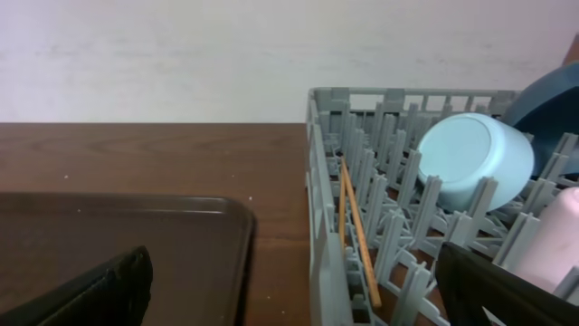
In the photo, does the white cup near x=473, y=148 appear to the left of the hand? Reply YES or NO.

NO

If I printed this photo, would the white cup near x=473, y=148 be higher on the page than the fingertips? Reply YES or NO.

YES

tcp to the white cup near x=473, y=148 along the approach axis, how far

21.4 cm

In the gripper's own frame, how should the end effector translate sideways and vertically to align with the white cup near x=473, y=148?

right: 19.5 cm, down: 4.4 cm

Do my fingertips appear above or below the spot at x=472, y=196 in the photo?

below

